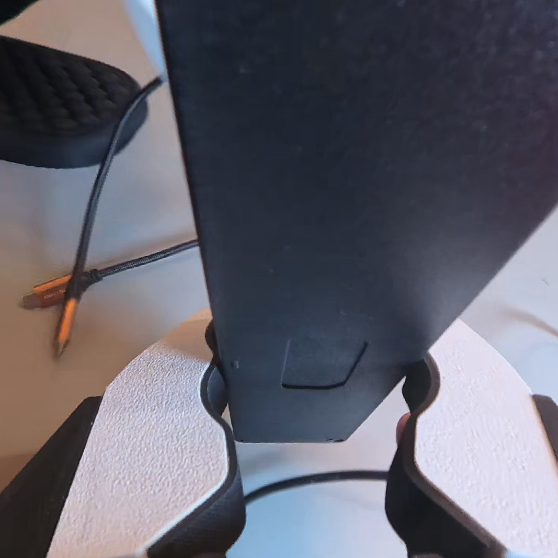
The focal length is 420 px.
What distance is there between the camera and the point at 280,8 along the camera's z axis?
0.134 ft

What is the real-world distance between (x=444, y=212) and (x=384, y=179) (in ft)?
0.036

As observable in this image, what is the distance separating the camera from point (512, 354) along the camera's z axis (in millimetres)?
252

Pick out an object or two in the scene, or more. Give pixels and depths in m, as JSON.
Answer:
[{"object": "black hub", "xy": [361, 106], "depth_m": 0.047}]

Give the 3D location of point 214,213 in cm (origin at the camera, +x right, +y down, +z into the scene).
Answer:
(-0.8, -0.8, 6.1)

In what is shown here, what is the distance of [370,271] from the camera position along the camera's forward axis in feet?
0.229

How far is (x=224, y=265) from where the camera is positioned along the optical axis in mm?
70

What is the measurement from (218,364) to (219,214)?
0.164 ft

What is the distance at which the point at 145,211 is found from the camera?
300mm

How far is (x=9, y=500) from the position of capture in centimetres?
6.9

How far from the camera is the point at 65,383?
21.2 centimetres

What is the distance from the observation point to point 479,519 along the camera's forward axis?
0.058 m

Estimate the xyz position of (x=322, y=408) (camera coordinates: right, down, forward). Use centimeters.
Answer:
(1.4, 3.9, 12.1)
